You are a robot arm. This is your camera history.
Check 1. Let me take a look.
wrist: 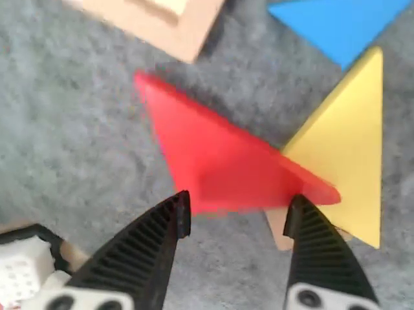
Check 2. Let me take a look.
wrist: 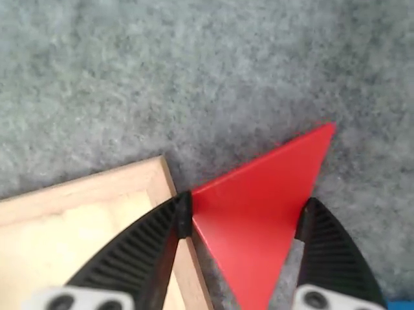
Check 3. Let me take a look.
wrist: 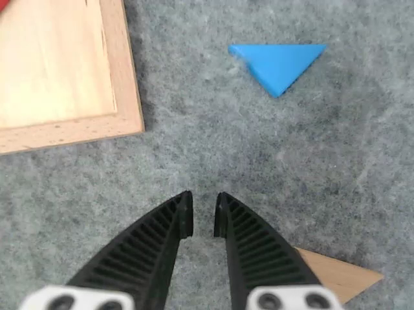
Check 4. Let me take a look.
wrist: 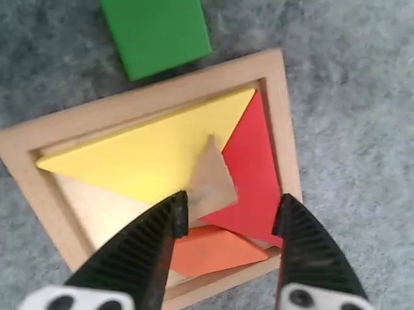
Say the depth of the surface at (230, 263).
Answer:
0.163 m
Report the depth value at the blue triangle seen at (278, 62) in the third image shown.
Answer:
0.144 m
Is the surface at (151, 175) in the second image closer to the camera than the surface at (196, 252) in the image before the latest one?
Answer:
yes
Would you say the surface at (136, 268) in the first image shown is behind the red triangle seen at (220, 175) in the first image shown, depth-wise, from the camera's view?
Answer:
no
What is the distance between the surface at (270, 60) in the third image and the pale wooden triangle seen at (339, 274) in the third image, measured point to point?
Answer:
0.113 m
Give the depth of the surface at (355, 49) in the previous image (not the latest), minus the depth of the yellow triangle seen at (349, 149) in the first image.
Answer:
0.041 m
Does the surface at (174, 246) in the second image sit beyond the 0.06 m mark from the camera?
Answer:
yes
